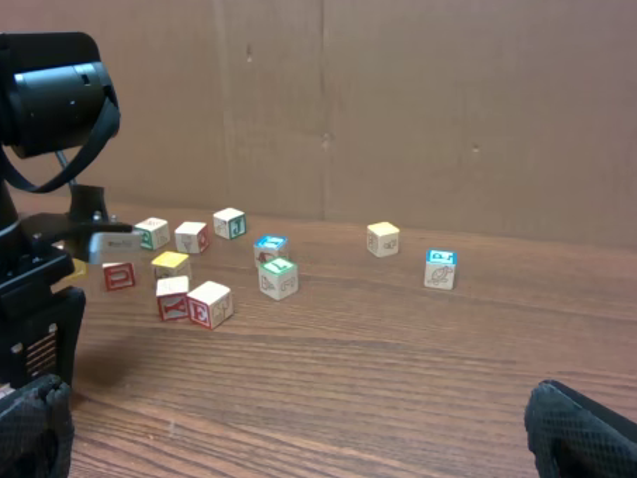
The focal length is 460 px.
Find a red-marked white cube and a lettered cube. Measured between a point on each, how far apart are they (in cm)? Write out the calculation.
Red-marked white cube: at (170, 286), depth ≈ 43.7 cm
Lettered cube: at (211, 308), depth ≈ 41.6 cm
Gap across the image ≈ 4.7 cm
Depth gap = 43.7 - 41.6 = 2.1 cm
Total distance = √(gap across the image² + depth gap²) = √(4.7² + 2.1²) = 5.1 cm
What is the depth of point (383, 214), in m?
0.621
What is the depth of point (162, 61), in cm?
62.7
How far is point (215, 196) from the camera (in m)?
0.691
